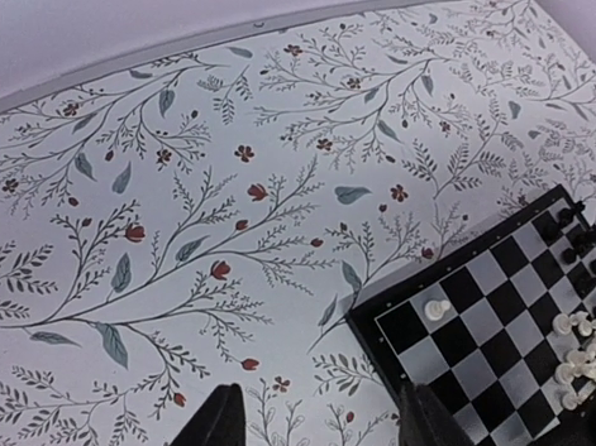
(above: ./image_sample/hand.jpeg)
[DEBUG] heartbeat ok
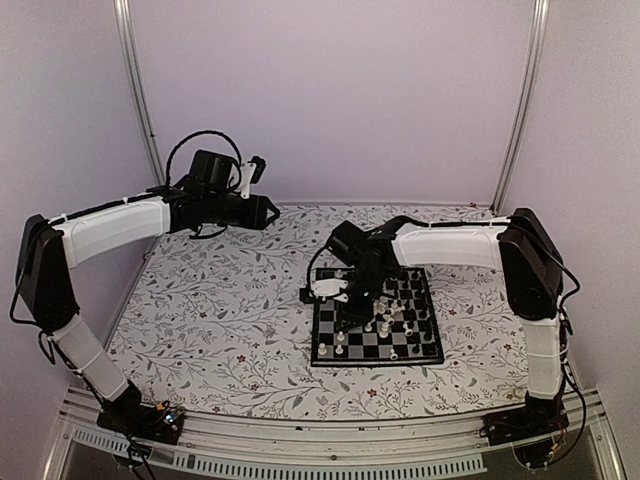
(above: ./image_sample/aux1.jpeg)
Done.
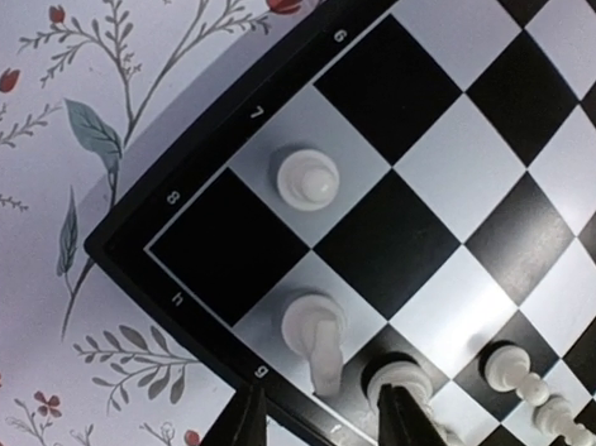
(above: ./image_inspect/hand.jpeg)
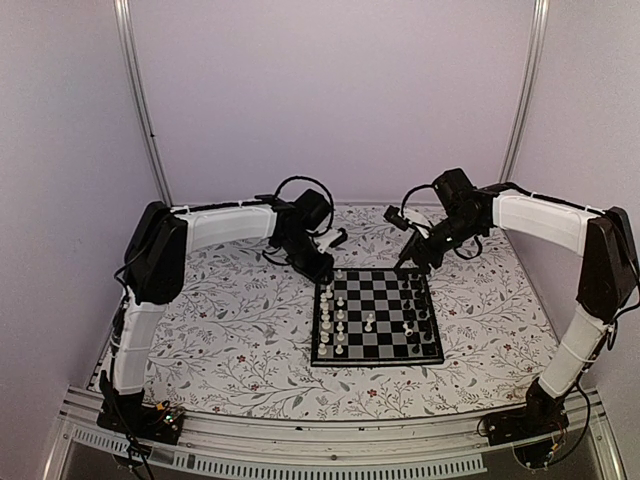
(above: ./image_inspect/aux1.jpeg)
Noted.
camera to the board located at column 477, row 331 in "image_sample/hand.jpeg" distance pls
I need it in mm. 318
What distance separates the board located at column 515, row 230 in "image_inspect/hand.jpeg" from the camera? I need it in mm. 121
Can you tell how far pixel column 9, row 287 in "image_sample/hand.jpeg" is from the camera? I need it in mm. 286
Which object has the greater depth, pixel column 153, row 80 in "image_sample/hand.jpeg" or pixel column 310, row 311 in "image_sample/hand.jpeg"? pixel column 153, row 80 in "image_sample/hand.jpeg"
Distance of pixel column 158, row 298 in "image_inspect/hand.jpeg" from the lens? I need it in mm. 115
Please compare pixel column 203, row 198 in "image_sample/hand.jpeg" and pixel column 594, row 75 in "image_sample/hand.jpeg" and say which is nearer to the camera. pixel column 203, row 198 in "image_sample/hand.jpeg"
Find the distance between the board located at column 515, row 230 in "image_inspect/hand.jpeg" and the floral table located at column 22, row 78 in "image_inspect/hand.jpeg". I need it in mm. 167
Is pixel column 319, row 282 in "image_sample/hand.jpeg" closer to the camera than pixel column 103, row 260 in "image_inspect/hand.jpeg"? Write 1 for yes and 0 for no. 0
